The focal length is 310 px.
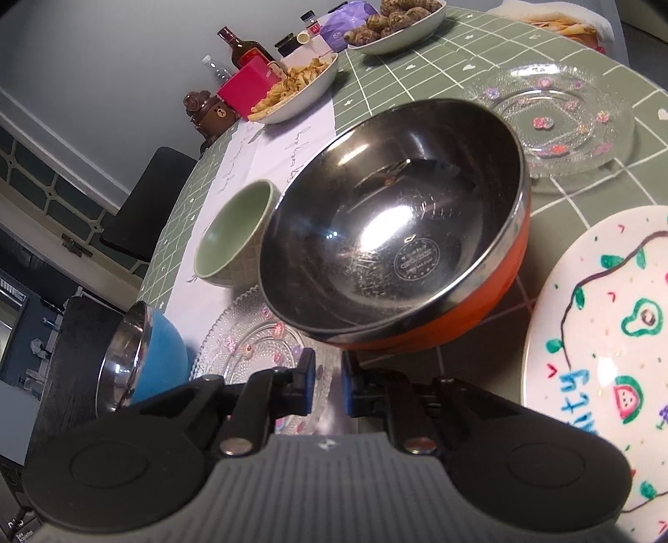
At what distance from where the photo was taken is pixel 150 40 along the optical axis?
637 mm

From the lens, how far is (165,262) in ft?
1.678

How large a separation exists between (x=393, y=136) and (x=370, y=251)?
6.4cm

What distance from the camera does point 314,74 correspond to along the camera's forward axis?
42.9 centimetres

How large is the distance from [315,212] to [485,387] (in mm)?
124

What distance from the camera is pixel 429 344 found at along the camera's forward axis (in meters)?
0.108

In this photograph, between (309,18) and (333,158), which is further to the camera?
(309,18)

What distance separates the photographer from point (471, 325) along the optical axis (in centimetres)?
10.8

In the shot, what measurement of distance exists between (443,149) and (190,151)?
1089 mm

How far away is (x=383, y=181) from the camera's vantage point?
0.164 metres

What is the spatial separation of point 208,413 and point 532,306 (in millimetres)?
139

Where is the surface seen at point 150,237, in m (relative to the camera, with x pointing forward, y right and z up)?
(0.670, -0.437, 0.108)

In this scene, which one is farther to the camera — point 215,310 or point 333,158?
point 215,310

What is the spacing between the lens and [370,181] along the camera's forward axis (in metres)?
0.166

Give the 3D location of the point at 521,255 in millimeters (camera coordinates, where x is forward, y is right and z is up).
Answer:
(98, 70, 9)

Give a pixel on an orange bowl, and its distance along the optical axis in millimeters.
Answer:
[443, 330], 98 millimeters

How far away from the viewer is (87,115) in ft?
2.597

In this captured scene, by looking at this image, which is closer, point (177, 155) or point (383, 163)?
point (383, 163)
